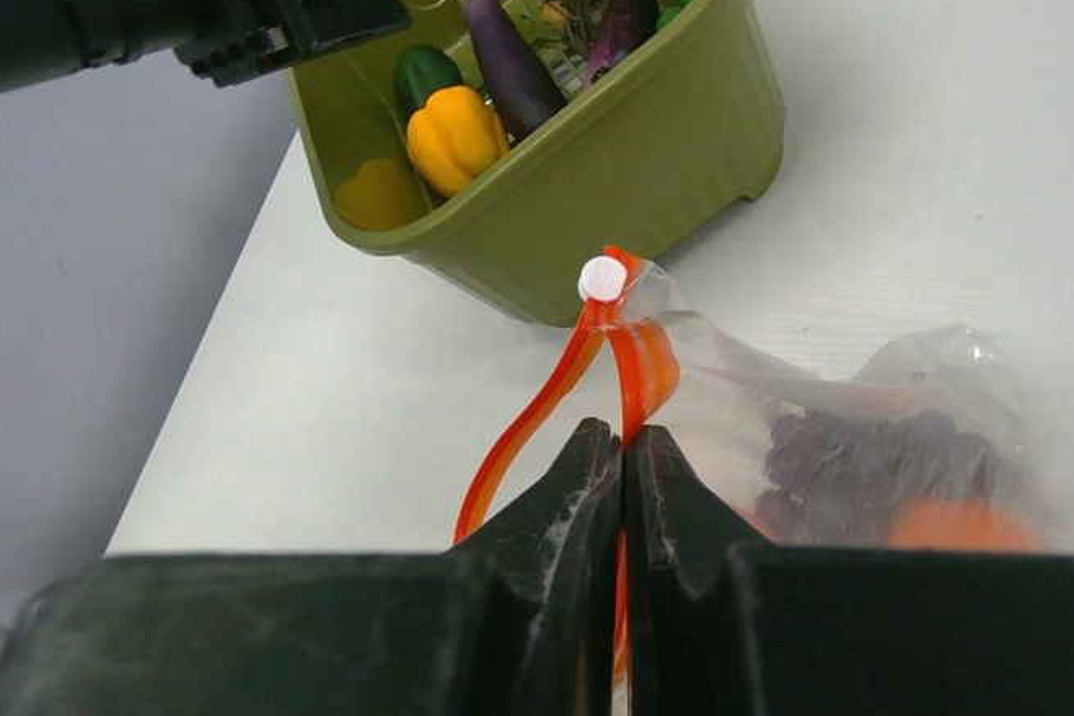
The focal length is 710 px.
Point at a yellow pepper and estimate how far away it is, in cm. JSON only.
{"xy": [455, 134], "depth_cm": 51.2}
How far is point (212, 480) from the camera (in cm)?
62.1
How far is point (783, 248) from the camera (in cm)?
44.9
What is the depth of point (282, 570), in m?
0.03
